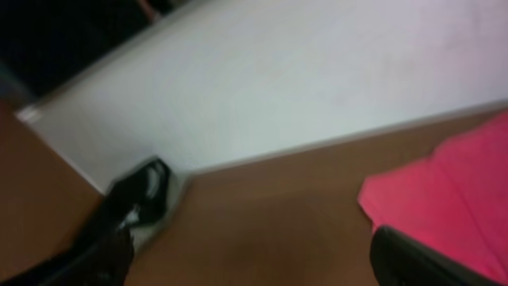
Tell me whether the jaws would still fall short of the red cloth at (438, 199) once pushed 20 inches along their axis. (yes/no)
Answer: no
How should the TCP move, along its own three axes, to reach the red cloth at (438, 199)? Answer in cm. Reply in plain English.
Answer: The hand-frame displacement from the fingertips to the red cloth at (438, 199) is 27.6 centimeters to the right, 16.3 centimeters down and 24.0 centimeters forward.
